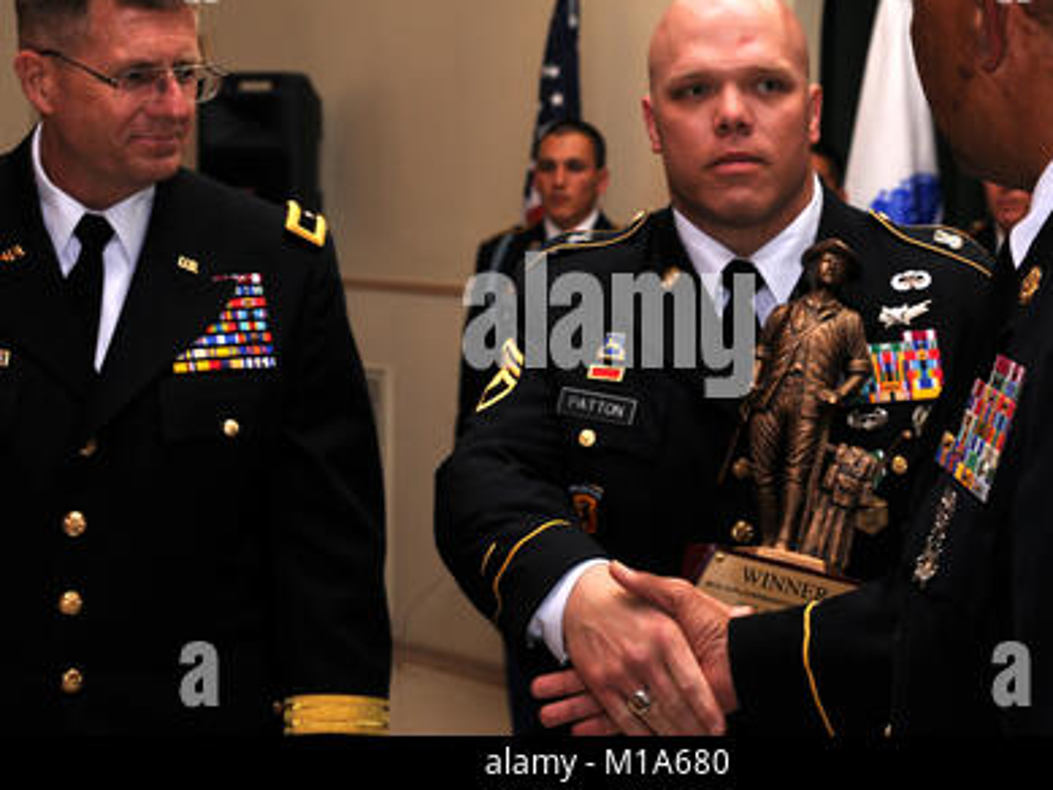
The z-distance from the camera to the bald soldier at (664, 407) is 1.85 metres.
The camera sees the military dress uniform jacket at (653, 420) at a depth of 1.84 metres.
The actual distance between the military dress uniform jacket at (653, 420) and the trophy statue at (802, 447) is close to 0.18 metres.
